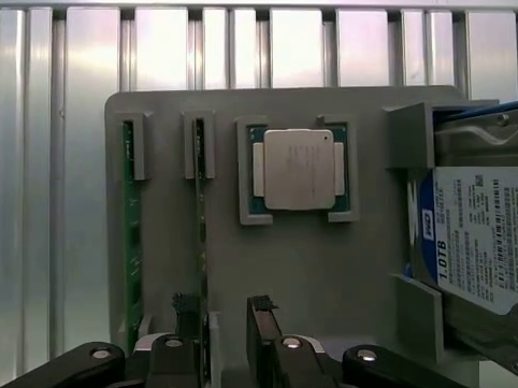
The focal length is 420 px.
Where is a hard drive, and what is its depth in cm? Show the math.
Position in the image: (477, 206)
Endpoints: (478, 110), (478, 351)
Size in the image = 351 − 110 = 241 px
Actual size ≈ 10.3 cm
Distance from the camera = focal length × actual size ÷ size in the image = 420 × 10.3 ÷ 241 = 18.0 cm
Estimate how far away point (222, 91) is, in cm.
24.1
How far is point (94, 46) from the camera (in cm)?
24.6
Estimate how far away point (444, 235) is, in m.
0.200
